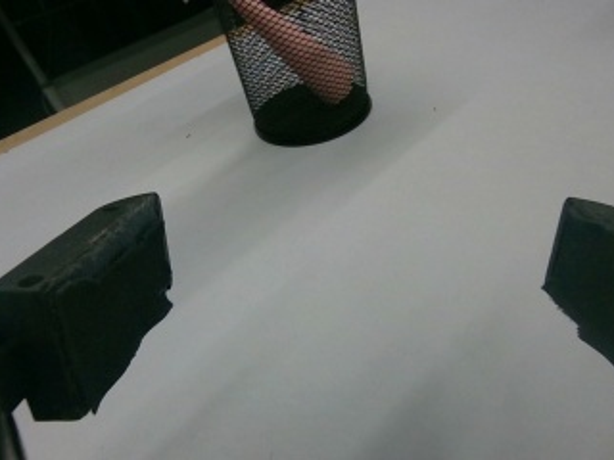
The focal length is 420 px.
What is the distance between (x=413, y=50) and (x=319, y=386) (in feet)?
0.979

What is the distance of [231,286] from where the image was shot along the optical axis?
190 millimetres

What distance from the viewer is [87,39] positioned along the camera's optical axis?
5.014 ft

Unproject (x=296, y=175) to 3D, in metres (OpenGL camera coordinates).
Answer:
(-0.006, 0.032, -0.244)

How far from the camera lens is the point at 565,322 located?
5.55 inches

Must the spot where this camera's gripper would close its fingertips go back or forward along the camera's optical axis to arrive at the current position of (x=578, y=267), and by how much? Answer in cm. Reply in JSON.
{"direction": "back", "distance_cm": 3.1}

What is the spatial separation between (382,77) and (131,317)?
288 millimetres

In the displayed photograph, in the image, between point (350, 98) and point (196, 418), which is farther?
point (350, 98)

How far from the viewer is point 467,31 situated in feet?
1.156

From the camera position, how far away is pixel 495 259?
168mm

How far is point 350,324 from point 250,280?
0.174ft

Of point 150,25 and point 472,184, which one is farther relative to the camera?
point 150,25

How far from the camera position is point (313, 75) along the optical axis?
24.3 centimetres

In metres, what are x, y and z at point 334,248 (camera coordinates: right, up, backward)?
(0.013, -0.008, -0.193)

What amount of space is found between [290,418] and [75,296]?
0.094 m

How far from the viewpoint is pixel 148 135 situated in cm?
33.1

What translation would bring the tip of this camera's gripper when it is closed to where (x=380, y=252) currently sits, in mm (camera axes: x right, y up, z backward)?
(18, -8, -75)

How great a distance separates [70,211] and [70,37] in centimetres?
154.7

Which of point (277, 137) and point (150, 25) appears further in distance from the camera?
point (150, 25)

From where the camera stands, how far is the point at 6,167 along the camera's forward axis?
344 mm

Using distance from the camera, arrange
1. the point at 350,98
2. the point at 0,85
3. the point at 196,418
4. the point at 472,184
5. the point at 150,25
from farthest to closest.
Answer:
the point at 150,25 → the point at 0,85 → the point at 350,98 → the point at 472,184 → the point at 196,418

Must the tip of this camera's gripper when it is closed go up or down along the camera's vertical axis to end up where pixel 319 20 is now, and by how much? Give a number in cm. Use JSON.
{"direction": "up", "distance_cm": 11.5}

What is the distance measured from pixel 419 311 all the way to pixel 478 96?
0.574 feet

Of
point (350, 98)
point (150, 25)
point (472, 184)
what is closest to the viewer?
point (472, 184)

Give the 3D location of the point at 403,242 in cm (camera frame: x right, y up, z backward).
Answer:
(4.4, -0.6, -18.6)

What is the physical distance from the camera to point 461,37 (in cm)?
34.6

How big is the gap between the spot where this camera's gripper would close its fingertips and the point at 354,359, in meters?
0.059
